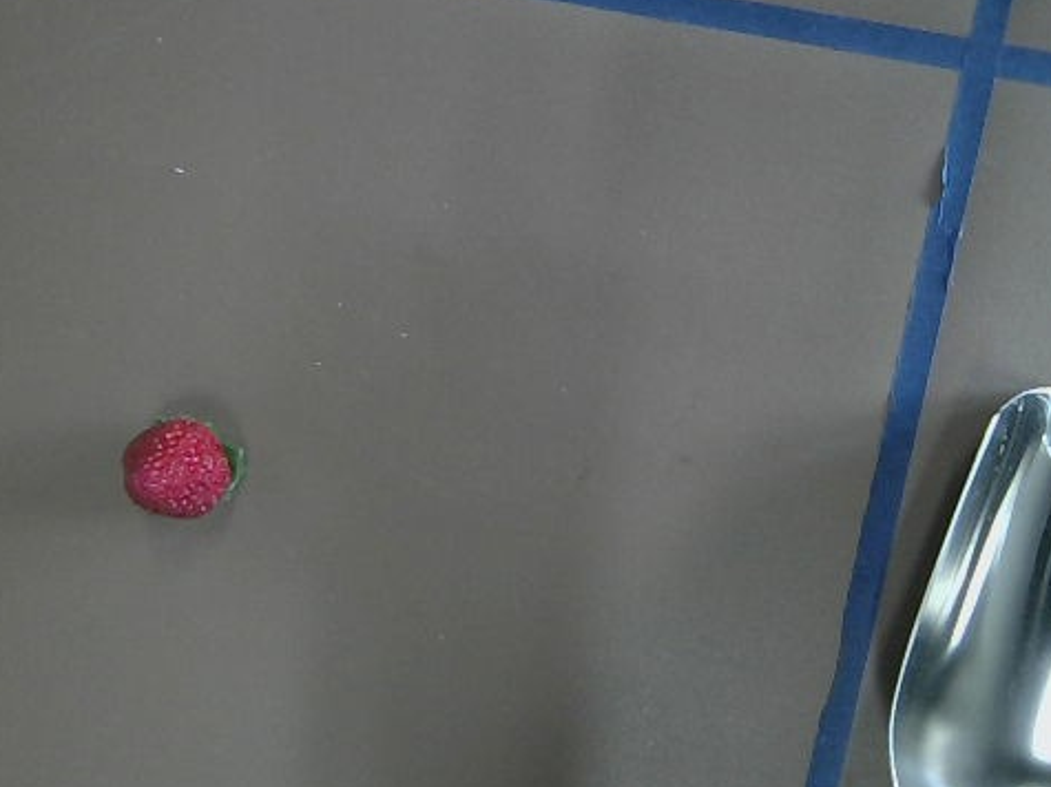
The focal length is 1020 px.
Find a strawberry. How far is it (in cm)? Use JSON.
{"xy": [180, 471], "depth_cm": 31.0}
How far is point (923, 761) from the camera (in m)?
0.296
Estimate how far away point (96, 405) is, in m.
0.336
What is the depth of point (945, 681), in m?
0.298
